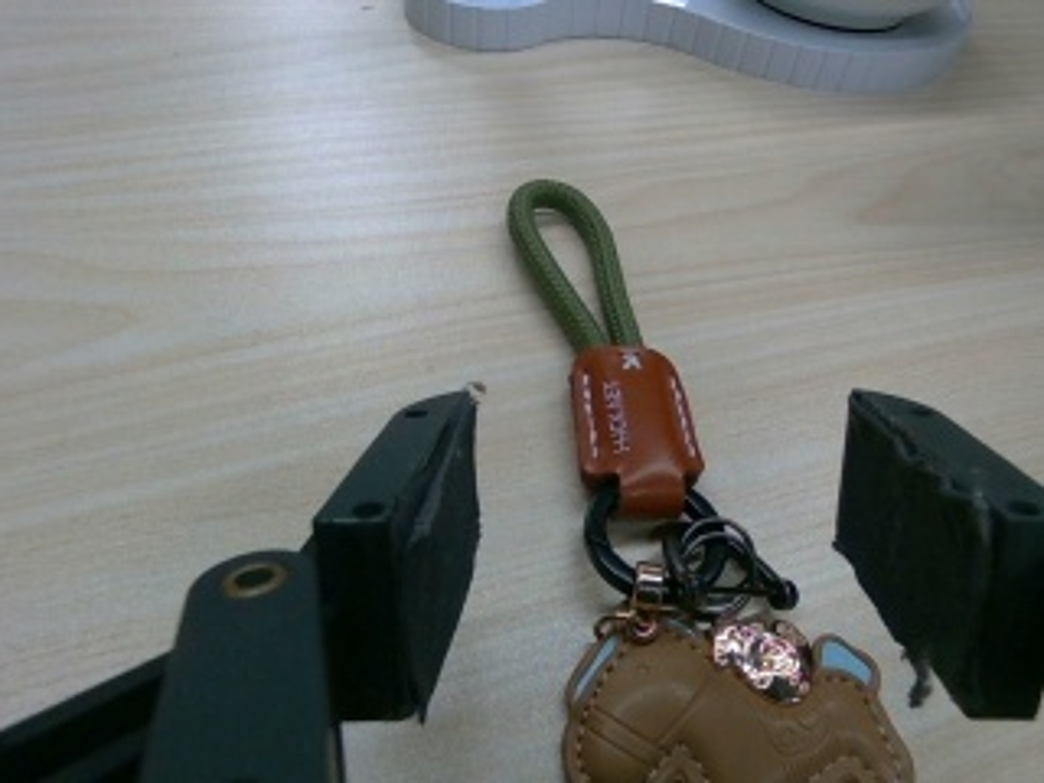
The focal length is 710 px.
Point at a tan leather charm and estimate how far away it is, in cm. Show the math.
Position in the image: (634, 432)
Endpoints: (579, 439), (689, 426)
Size in pixels = √((689 - 579)² + (439 - 426)²) = 111 px
Real size ≈ 2.3 cm
Distance from the camera = focal length · real size / size in pixels = 710 · 2.3 / 111 = 14.7 cm
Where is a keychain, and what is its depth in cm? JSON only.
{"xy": [712, 699], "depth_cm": 11.4}
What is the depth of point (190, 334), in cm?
15.6
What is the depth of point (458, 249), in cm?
18.6
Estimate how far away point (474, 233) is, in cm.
19.1
